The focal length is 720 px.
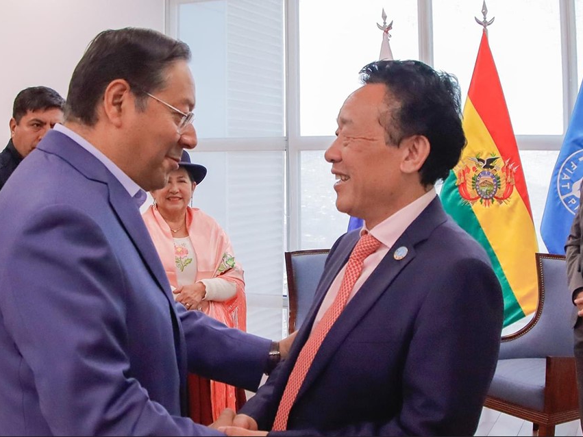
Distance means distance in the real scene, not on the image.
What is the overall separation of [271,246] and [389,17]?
190 centimetres

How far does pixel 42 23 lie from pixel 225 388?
2722mm

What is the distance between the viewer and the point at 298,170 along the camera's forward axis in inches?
216

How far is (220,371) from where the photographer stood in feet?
5.89

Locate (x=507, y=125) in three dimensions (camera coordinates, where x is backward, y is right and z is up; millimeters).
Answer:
(-4745, 1386, 601)

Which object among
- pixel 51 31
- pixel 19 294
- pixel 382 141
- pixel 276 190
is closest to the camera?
pixel 19 294

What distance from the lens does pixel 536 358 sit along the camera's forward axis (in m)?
4.30

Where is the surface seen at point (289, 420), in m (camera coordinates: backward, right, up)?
(-1.55, 0.00, -0.43)

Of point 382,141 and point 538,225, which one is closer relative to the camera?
point 382,141

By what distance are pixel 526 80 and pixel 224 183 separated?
2.29 metres

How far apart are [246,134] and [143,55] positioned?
4.24 m

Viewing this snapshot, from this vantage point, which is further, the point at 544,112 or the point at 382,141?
the point at 544,112

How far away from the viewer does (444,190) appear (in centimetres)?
476

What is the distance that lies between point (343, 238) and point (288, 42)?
3.77 m

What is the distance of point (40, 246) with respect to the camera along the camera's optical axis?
112cm

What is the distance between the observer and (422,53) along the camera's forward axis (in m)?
5.15

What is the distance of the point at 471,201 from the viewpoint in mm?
4734

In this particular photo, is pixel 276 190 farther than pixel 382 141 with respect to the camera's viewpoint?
Yes

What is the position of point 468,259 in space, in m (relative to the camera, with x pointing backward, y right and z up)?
(-1.46, 0.35, -0.08)

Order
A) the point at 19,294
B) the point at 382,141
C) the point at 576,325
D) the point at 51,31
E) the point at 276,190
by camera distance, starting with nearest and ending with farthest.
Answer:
the point at 19,294 → the point at 382,141 → the point at 576,325 → the point at 51,31 → the point at 276,190

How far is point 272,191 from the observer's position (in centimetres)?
554

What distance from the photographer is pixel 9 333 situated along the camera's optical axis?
1161 millimetres

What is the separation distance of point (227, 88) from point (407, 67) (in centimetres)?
408
